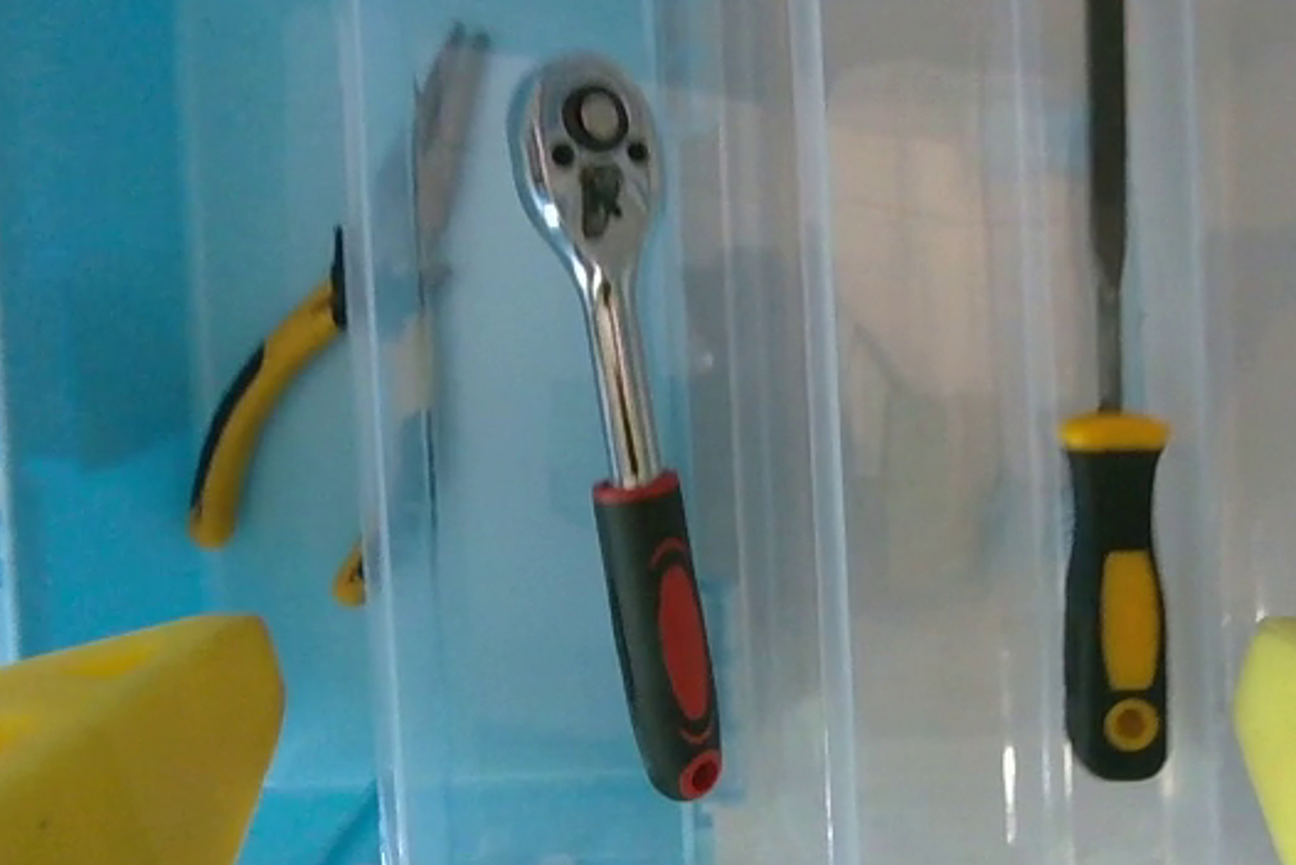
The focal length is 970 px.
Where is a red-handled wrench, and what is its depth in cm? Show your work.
Pixel: (617, 420)
Edges: (565, 58), (718, 779)
Size in the image = sqrt((718 - 565)**2 + (779 - 58)**2) = 737 px
Actual size ~ 14.6 cm
Distance = focal length * actual size / size in the image = 970 * 14.6 / 737 = 19.2 cm
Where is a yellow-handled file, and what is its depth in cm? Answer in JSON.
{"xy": [1109, 570], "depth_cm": 16.0}
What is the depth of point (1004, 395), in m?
0.277
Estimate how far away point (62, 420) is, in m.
0.225
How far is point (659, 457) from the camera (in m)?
0.193
